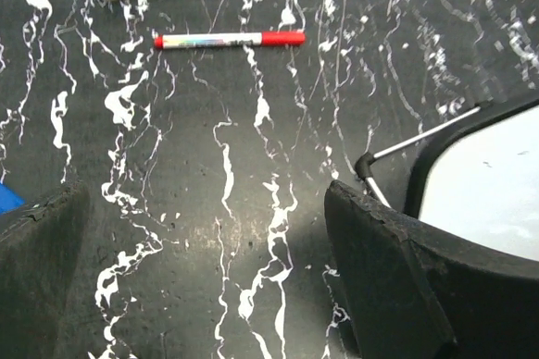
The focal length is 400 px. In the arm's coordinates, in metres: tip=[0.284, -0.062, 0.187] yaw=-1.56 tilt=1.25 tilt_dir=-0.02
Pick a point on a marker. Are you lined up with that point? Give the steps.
Marker: pixel (267, 39)
Where the gripper would land, going straight down: (189, 244)
Error right in the image ≈ 0.069 m
Error up in the image ≈ 0.188 m
Image right, in the arm's axes = (cos(yaw), sin(yaw)) = (cos(-1.56), sin(-1.56)) = (0.011, -1.000)
Image up, in the arm's axes = (-sin(yaw), cos(yaw)) = (1.000, 0.011)
Move = error right * image right + error up * image up = 0.069 * (0.011, -1.000) + 0.188 * (1.000, 0.011) = (0.189, -0.067) m
New position = tip + move = (0.284, -0.062) + (0.189, -0.067) = (0.473, -0.129) m
Distance to move = sqrt(0.189^2 + (-0.067)^2) = 0.201 m
Lined up (within 0.02 m)? 0.201 >= 0.02, so no
